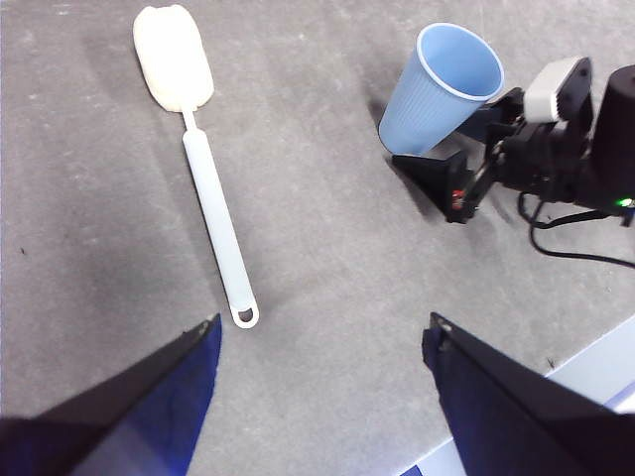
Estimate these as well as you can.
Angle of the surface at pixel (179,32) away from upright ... 72 degrees
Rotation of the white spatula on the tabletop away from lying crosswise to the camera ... 65 degrees
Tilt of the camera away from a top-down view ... 31 degrees
